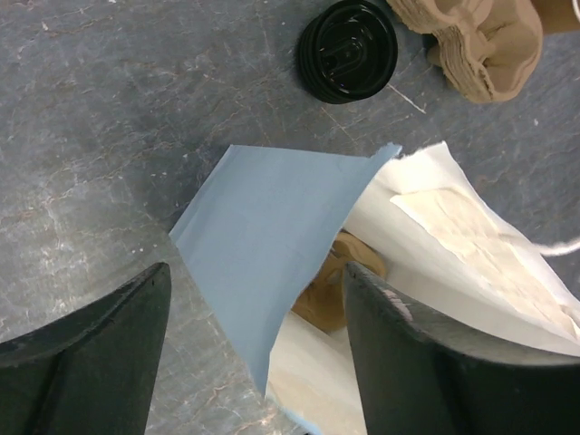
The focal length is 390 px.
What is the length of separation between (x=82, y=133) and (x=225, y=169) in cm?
12.9

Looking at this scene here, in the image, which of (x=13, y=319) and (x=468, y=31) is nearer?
(x=13, y=319)

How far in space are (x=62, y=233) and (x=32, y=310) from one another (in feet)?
0.251

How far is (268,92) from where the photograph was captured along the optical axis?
0.399 metres

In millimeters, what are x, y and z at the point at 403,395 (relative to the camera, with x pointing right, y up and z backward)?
(25, -39, -87)

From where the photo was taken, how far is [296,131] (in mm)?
420

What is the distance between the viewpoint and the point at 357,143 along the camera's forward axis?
1.494 ft

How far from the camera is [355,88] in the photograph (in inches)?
15.20

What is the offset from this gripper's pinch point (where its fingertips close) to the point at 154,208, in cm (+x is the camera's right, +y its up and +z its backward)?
(-11.8, 2.8, -22.1)

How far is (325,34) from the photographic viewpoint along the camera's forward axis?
0.369 metres

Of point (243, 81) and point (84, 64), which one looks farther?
point (243, 81)

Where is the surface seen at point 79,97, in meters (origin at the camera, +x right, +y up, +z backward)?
(-0.183, 0.104, -0.326)

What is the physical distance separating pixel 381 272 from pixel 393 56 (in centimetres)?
21.6

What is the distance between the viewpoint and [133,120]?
13.71 inches

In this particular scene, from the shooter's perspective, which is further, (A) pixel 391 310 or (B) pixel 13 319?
(B) pixel 13 319

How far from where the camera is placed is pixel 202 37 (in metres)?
0.361

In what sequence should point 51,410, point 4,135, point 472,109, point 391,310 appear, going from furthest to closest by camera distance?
1. point 472,109
2. point 4,135
3. point 391,310
4. point 51,410

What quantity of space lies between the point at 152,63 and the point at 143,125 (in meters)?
0.056

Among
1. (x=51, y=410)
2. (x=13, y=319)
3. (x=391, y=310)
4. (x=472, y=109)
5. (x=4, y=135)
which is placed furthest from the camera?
(x=472, y=109)

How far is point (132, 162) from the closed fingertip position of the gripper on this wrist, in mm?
255

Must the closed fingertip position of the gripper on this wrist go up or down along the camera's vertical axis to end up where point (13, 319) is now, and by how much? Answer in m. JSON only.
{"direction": "down", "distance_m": 0.073}

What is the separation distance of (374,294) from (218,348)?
0.356 m

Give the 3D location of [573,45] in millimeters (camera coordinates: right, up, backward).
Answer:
(397, 242, -581)

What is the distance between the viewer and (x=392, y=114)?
1.538 ft

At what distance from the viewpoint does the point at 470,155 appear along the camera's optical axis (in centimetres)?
53.3

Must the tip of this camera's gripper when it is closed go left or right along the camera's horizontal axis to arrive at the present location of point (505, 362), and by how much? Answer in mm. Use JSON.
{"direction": "right", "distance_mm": 42}

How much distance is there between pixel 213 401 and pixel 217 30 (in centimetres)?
39.2
